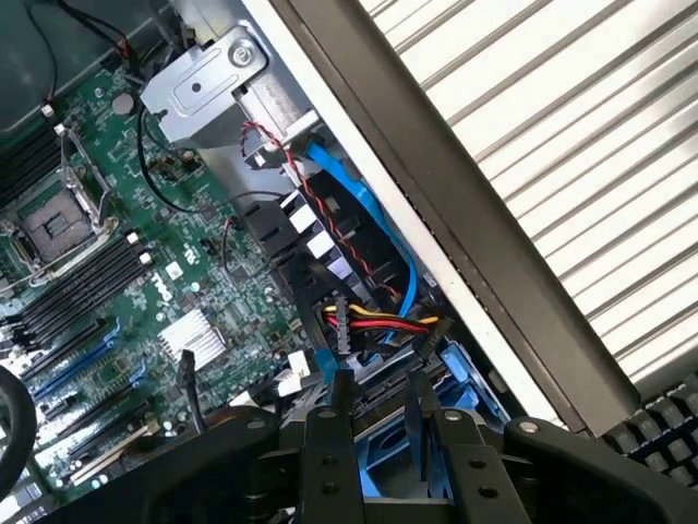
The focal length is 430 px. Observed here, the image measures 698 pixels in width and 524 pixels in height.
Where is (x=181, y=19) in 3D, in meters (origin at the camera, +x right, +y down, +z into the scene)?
(-0.114, -0.169, 0.289)

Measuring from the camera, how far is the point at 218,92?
0.283 m

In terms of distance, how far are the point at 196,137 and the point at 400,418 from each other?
0.227 m

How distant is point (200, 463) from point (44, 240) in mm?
392

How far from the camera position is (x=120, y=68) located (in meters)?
0.376

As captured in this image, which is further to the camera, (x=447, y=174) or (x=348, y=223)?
(x=348, y=223)

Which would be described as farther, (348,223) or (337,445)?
(348,223)

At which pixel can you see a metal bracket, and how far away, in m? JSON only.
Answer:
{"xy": [201, 82], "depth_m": 0.284}

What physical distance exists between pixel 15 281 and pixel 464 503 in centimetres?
45.3

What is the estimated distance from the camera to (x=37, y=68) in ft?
1.124

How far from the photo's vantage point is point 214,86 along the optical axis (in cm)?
28.3

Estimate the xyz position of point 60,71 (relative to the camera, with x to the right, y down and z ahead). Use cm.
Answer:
(-24.3, -16.5, 35.8)

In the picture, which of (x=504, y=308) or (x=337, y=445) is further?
(x=504, y=308)

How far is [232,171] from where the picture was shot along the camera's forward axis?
0.380 meters

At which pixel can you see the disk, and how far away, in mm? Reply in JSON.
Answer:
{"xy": [383, 460], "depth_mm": 241}

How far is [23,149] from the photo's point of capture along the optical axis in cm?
38.4

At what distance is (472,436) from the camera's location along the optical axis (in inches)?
3.94

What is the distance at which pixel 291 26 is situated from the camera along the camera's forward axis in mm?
208

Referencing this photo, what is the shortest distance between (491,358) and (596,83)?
296mm
